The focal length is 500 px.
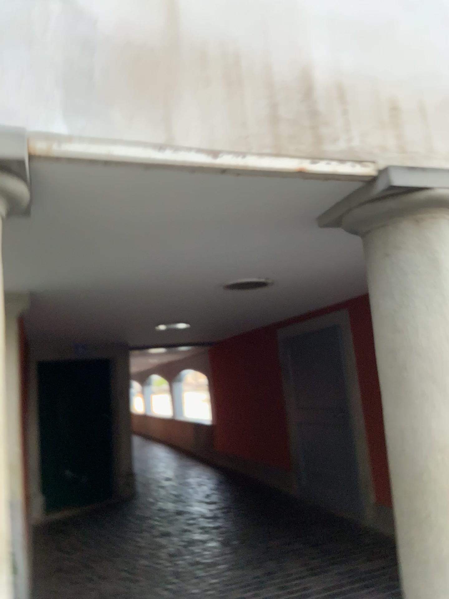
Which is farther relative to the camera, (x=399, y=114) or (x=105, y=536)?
(x=105, y=536)

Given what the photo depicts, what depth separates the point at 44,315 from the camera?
4.20 m

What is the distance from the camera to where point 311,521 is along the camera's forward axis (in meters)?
4.86

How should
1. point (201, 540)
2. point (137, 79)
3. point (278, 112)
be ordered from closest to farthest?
point (137, 79), point (278, 112), point (201, 540)

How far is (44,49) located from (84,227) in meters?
0.80

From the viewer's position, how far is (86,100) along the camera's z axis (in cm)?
148

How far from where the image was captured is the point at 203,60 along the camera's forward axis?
165 centimetres

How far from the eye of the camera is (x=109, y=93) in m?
1.51

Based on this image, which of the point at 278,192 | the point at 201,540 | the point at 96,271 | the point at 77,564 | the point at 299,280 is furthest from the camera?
the point at 201,540

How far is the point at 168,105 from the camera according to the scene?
1.57 m

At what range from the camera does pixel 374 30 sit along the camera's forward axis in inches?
76.7

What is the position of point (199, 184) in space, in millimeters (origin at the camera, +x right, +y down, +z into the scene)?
(-87, -381, 1775)

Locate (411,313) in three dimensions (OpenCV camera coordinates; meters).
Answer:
(0.68, 0.07, 1.83)

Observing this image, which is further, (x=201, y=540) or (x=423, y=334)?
(x=201, y=540)

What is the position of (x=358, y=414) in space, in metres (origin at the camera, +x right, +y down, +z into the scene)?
(1.27, 1.14, 4.76)

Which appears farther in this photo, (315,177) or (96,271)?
(96,271)

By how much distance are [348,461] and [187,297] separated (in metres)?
2.41

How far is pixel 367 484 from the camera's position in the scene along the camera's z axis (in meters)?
4.73

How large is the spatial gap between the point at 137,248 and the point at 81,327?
270 cm

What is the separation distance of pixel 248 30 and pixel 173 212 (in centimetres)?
71

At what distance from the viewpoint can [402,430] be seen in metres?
1.83

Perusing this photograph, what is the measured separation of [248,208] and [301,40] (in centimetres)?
64

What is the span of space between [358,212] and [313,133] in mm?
374
